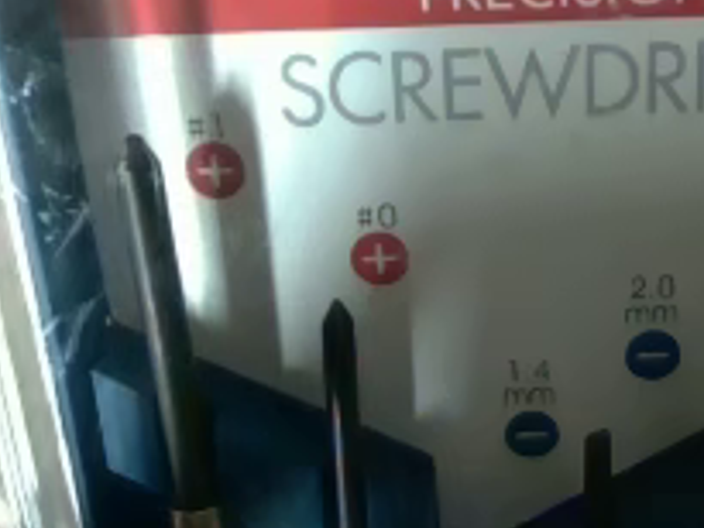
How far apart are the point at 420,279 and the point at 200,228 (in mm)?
14

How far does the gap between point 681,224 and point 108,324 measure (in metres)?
0.037

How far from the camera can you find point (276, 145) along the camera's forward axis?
0.226 feet

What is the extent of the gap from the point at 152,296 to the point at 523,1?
0.029 meters

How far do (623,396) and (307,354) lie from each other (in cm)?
2.0

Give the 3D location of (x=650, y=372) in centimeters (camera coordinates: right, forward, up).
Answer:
(1.9, 6.9, -0.7)

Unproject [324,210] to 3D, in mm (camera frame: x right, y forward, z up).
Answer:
(-1, 70, 3)

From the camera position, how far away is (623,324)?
68mm

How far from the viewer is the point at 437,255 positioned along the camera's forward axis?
0.069 m

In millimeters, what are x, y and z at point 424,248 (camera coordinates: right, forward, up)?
(5, 69, 1)

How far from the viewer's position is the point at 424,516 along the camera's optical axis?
75mm

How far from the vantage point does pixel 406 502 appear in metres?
0.075

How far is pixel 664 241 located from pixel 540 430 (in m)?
0.015

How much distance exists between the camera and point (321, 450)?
0.246ft

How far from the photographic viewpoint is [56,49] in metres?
0.068

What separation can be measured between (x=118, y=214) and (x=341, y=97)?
16 millimetres

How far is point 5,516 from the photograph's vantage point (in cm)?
16.3

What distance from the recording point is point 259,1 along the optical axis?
66 millimetres
